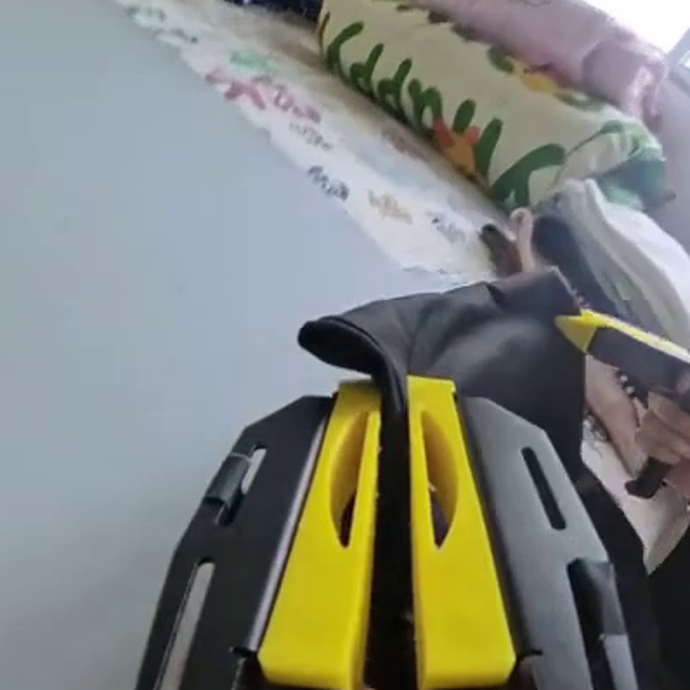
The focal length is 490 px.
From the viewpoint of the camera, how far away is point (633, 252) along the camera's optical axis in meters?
0.730

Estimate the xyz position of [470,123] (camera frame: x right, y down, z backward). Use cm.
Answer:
(32.6, -59.6, -120.4)

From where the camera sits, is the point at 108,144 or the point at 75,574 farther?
the point at 108,144

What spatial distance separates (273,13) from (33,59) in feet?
5.738

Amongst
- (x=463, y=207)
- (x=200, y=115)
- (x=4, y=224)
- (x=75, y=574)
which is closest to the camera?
(x=75, y=574)

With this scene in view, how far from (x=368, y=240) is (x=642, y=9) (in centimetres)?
215.7

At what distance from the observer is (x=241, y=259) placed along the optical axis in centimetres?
48.3

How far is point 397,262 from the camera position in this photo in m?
0.657

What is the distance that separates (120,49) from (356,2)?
0.996 m

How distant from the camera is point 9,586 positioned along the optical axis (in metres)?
0.199

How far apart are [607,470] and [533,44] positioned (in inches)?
48.45

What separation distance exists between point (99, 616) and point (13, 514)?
7.5 cm

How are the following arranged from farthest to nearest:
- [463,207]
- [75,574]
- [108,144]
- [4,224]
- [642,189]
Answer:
1. [642,189]
2. [463,207]
3. [108,144]
4. [4,224]
5. [75,574]

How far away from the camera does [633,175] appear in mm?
1145

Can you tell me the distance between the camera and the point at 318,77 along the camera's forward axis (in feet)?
4.548

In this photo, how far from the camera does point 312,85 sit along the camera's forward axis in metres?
1.254

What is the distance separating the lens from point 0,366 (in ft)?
0.925

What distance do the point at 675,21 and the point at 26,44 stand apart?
2373 millimetres

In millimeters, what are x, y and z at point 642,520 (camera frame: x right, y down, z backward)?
(379, 224, -524)

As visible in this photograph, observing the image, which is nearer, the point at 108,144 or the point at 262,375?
the point at 262,375

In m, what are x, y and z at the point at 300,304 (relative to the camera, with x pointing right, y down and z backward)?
(-0.043, -0.040, -0.474)

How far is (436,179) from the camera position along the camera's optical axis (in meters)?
1.084

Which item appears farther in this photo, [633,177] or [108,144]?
[633,177]
